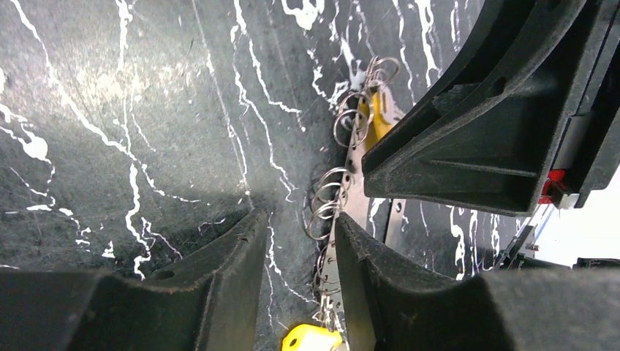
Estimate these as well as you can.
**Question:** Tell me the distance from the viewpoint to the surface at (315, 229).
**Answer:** about 18.4 cm

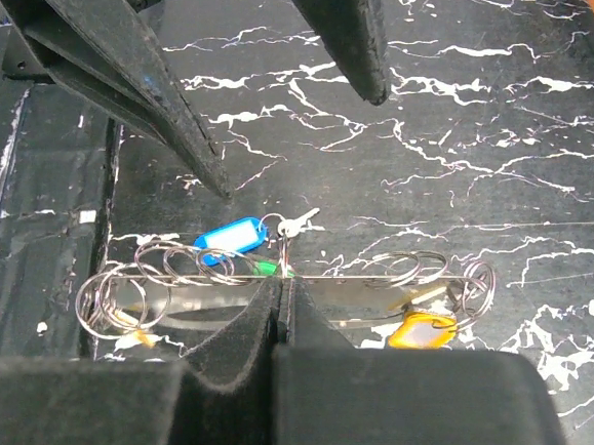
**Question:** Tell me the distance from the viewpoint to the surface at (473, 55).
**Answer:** about 37.2 cm

